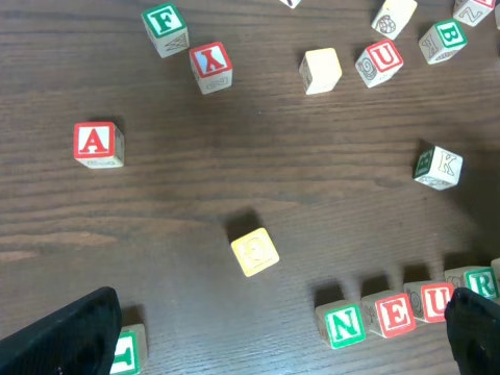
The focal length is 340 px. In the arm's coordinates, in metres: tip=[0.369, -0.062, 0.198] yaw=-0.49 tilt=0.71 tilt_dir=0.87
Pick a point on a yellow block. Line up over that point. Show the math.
Yellow block: at (253, 251)
Where the gripper would land: (236, 282)
Offset right in the picture ≈ 0.011 m
Offset up in the picture ≈ 0.025 m
Picture right, in the arm's axes = (cos(yaw), sin(yaw)) = (cos(-0.49), sin(-0.49)) = (0.882, -0.471)
Picture up, in the arm's axes = (-sin(yaw), cos(yaw)) = (0.471, 0.882)
Move = offset right · picture right + offset up · picture up = 0.011 · (0.882, -0.471) + 0.025 · (0.471, 0.882) = (0.021, 0.017) m
Target = tip + move = (0.369, -0.062) + (0.021, 0.017) = (0.390, -0.045) m
Length of the move = √(0.021² + 0.017²) = 0.027 m
Lined up to begin with (within 0.02 m)? 0.027 ≥ 0.02, so no
